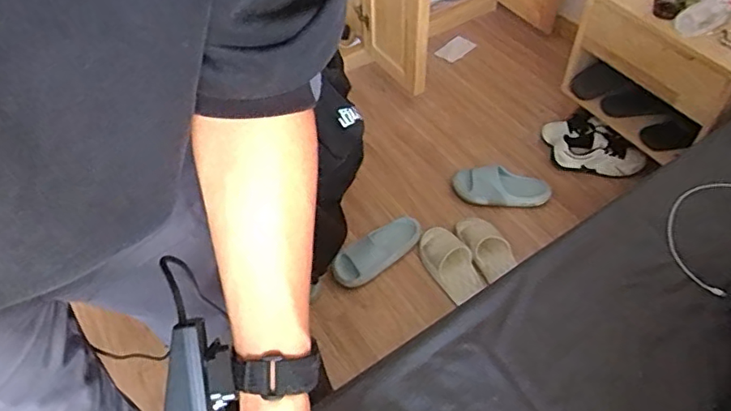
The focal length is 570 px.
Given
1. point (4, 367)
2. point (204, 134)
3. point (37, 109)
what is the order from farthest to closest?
point (4, 367) > point (204, 134) > point (37, 109)

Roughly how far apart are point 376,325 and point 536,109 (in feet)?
2.864

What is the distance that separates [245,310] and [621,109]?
139.0 centimetres

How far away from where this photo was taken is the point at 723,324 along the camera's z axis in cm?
87.2

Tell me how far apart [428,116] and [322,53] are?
5.184ft

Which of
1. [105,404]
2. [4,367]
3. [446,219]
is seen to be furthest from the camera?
[446,219]

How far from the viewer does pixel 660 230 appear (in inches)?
39.64

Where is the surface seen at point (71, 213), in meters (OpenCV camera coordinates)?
(-0.156, 0.004, 0.304)

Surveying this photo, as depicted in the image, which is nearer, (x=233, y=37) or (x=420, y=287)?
(x=233, y=37)

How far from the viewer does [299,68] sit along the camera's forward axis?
0.332m

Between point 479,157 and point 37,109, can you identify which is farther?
point 479,157

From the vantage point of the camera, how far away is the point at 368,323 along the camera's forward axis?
4.642ft

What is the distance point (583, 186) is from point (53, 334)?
1.393 metres

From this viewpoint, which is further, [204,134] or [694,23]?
[694,23]

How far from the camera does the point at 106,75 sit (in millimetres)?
271

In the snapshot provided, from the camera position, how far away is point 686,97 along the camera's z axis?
1309 mm

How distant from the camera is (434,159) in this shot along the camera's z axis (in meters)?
1.746

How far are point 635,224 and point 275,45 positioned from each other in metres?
0.893

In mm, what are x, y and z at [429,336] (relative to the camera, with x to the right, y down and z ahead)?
(103, 210, 914)

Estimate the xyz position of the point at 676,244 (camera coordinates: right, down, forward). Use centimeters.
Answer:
(53.5, 6.7, 98.5)

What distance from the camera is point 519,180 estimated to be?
1586 mm

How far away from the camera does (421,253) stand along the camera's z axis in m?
1.496

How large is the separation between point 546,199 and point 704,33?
53.6 cm
